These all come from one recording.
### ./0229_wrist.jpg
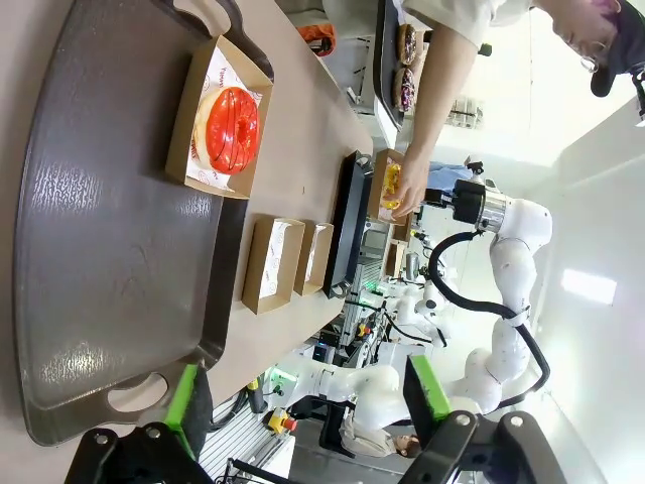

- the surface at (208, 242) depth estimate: 16.5 in
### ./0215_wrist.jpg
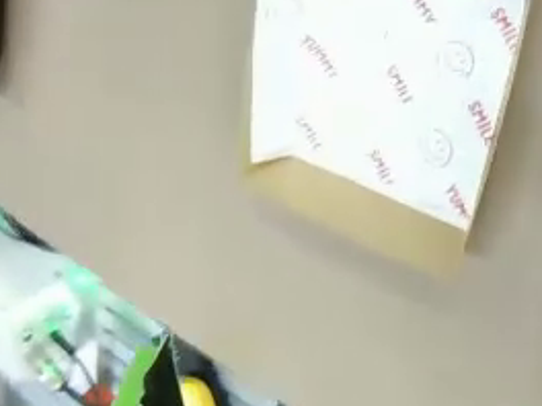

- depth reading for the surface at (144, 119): 18.1 in
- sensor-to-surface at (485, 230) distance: 13.1 in
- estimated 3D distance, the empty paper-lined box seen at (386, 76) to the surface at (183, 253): 7.7 in
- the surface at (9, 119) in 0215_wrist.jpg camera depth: 22.4 in
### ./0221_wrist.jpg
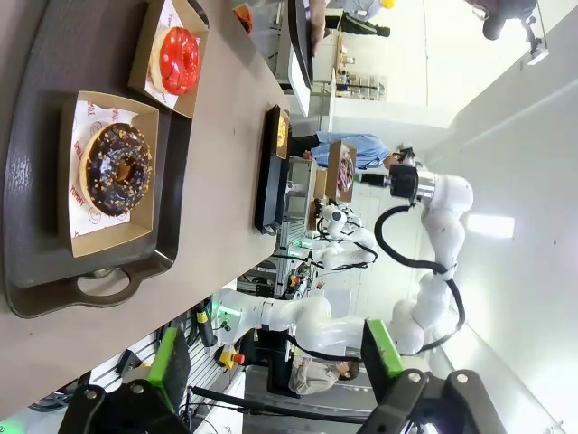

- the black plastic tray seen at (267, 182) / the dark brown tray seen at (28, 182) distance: 30.0 in
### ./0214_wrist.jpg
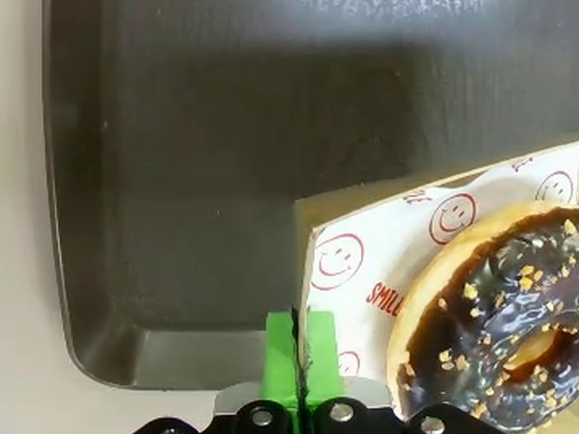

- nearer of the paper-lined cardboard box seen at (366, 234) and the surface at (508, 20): the paper-lined cardboard box seen at (366, 234)
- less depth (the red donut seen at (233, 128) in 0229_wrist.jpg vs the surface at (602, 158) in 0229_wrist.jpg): the red donut seen at (233, 128) in 0229_wrist.jpg
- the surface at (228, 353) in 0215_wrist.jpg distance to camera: 18.5 in
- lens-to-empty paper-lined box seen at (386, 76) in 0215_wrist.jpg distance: 13.2 in
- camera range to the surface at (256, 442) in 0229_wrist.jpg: 43.1 in
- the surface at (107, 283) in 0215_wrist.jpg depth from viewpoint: 21.1 in
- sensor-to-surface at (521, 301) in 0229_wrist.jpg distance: 27.5 in
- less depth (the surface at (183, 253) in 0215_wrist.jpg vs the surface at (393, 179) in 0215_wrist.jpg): the surface at (393, 179) in 0215_wrist.jpg
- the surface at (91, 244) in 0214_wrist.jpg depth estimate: 10.2 in
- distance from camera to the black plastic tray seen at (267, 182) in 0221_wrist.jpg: 37.7 in
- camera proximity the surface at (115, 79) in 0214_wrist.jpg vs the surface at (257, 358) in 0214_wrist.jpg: the surface at (115, 79) in 0214_wrist.jpg
